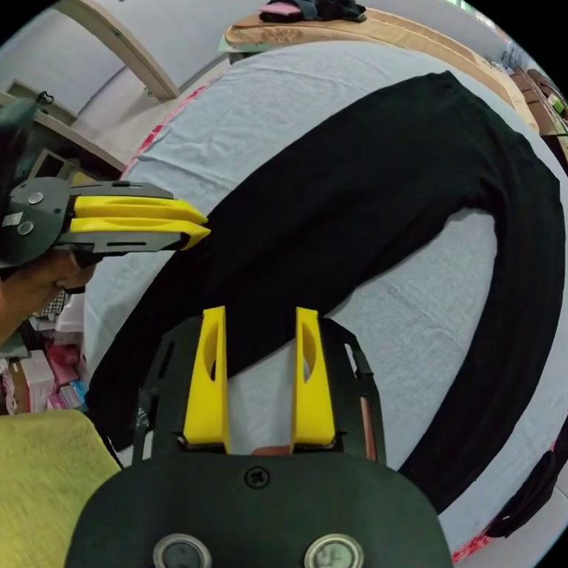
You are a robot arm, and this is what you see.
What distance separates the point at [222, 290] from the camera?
Approximately 221 mm.
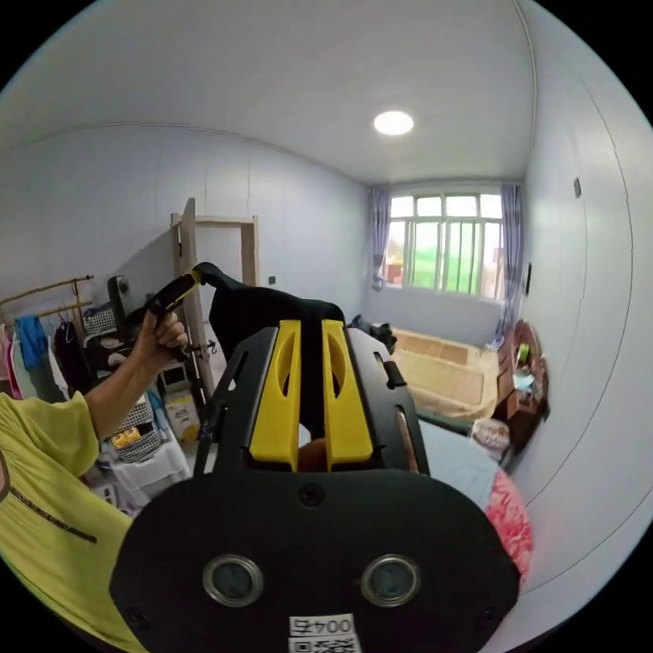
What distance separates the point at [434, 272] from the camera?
Approximately 3629 mm.
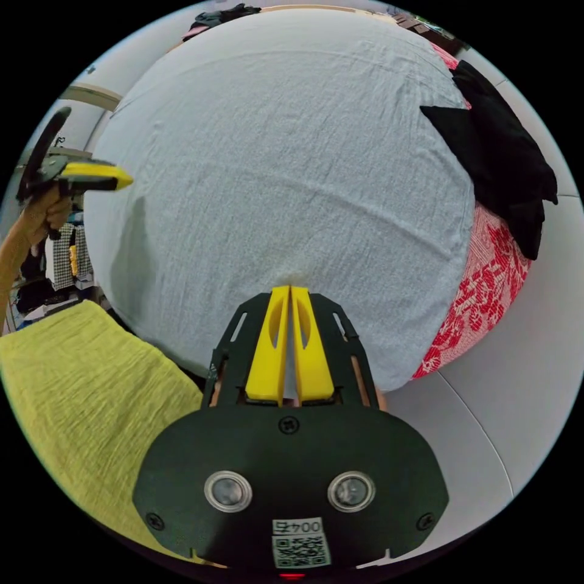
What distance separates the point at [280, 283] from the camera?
Approximately 198 mm.
